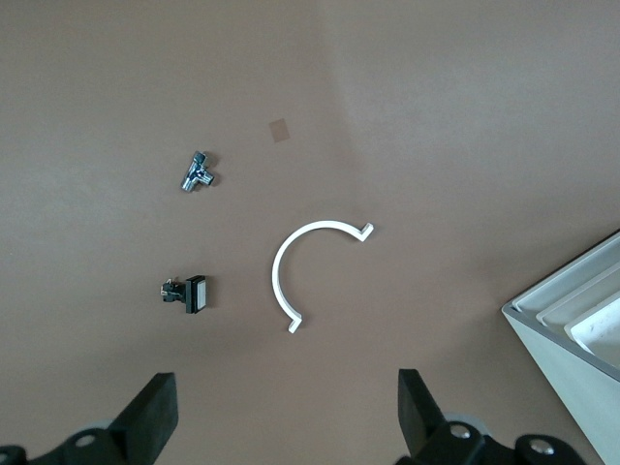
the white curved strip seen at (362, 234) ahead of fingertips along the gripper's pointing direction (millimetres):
384
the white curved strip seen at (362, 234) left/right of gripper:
right
